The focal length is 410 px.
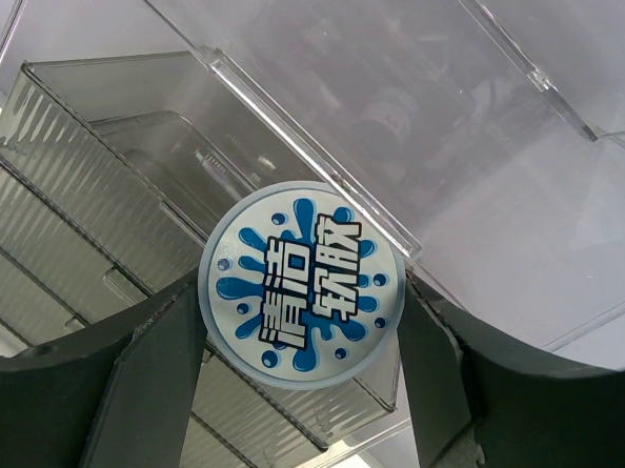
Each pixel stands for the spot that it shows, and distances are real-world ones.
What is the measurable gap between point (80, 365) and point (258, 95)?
30.3 cm

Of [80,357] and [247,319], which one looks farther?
[247,319]

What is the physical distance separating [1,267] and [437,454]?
241mm

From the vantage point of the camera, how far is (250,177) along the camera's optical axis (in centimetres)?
36.3

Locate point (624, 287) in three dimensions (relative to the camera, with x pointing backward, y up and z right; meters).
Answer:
(-0.290, -0.039, 0.226)

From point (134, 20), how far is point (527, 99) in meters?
0.304

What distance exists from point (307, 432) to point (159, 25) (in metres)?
0.317

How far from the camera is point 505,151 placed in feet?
0.961

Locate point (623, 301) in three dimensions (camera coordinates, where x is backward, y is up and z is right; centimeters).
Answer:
(-29.4, -4.9, 22.8)

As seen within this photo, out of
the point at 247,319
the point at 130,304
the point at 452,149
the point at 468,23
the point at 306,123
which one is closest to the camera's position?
the point at 247,319

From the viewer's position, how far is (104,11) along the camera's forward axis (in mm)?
332

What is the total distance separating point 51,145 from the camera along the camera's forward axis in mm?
192

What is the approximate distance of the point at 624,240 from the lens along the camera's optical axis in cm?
27.8

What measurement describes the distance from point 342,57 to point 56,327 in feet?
0.849

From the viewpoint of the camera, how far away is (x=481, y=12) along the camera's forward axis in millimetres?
257

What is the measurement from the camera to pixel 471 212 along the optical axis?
0.316 meters

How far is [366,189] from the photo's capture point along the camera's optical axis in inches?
13.12

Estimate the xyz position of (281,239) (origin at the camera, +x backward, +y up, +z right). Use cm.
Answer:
(-12.6, -0.2, -0.9)

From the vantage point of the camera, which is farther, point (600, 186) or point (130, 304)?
point (600, 186)

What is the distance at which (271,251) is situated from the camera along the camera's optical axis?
125 millimetres

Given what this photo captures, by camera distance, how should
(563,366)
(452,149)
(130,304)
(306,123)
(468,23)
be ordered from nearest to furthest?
(563,366) < (130,304) < (468,23) < (452,149) < (306,123)

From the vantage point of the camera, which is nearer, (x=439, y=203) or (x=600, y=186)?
(x=600, y=186)

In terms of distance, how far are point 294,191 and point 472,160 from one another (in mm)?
220
